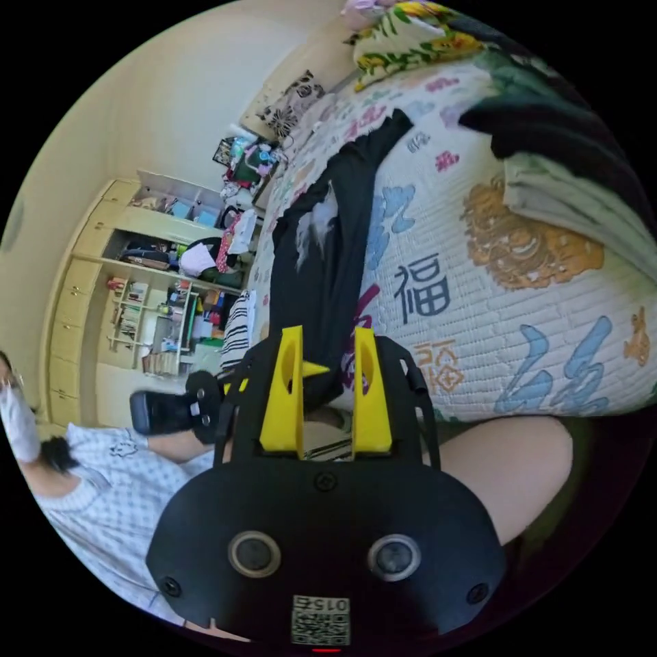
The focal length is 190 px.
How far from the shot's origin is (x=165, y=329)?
237.5 cm

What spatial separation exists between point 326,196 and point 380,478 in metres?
0.708

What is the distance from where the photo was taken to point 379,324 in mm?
324

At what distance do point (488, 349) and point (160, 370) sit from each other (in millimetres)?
2983

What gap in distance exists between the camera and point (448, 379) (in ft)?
0.731

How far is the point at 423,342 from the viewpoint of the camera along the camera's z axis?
253 mm

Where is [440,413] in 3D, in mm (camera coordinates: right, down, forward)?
(166, 115, 238)

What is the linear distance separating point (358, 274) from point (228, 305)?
274.8cm

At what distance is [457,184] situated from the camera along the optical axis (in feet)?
0.726

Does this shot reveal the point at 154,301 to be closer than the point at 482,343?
No

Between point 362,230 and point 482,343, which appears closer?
point 482,343

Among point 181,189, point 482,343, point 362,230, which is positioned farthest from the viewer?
point 181,189

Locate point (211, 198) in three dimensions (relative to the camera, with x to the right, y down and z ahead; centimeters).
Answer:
(-191.3, -227.3, 241.2)

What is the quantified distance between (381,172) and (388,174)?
0.029m

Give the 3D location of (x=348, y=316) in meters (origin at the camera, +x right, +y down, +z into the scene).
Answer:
(0.043, -0.036, 0.382)

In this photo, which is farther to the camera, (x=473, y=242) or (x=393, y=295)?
(x=393, y=295)

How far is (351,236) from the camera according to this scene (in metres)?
0.403

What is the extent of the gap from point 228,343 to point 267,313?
336 millimetres

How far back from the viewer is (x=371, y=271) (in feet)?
1.163

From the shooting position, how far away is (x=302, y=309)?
536 mm

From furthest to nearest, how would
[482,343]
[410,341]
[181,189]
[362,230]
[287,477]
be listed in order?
[181,189] > [362,230] > [410,341] > [482,343] > [287,477]

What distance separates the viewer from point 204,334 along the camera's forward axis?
260.6 centimetres

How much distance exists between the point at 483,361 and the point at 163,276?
3.365m
